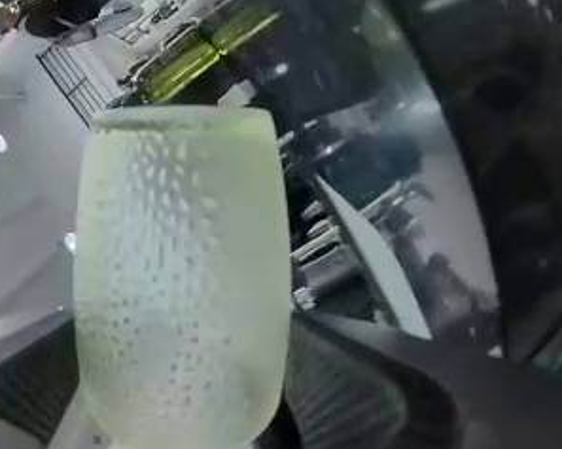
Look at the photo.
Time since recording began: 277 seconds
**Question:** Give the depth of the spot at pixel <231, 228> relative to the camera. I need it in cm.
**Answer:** 8.1 centimetres

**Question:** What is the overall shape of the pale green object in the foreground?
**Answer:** It is roughly cylindrical, with gently rounded sides.

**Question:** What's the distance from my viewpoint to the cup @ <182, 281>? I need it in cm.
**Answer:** 7.8 centimetres

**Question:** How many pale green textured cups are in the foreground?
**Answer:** There is one pale green textured cup in the foreground.

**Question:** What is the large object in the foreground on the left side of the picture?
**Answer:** A pale green, textured cup

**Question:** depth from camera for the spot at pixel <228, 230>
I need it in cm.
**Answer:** 8.1 centimetres

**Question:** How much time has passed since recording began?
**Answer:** 277 seconds have passed since recording began.

